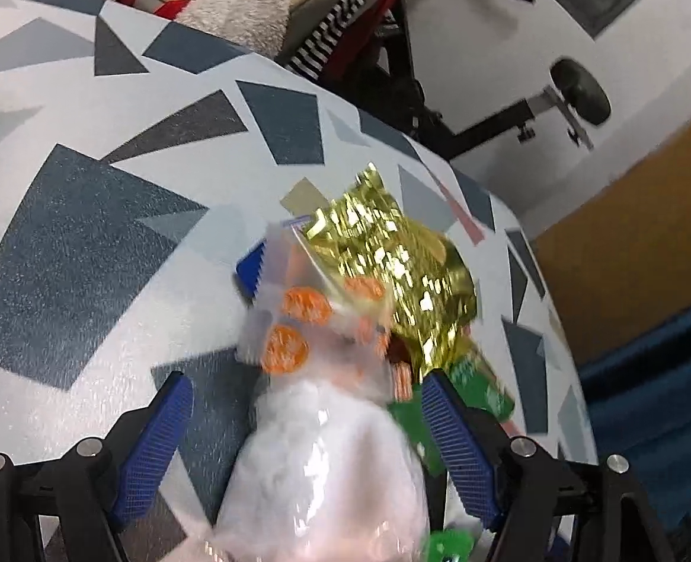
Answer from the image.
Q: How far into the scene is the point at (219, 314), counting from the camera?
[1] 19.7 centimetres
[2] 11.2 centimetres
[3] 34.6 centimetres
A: [1] 19.7 centimetres
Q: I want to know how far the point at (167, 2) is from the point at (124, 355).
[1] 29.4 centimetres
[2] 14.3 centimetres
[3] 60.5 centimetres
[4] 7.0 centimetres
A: [3] 60.5 centimetres
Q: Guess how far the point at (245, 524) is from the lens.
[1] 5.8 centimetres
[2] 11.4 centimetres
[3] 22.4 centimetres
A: [2] 11.4 centimetres
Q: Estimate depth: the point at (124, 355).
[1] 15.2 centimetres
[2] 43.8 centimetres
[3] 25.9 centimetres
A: [1] 15.2 centimetres
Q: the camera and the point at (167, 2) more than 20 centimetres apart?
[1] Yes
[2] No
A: [1] Yes
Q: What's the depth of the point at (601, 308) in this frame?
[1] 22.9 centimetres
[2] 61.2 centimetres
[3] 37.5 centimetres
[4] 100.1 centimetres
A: [2] 61.2 centimetres
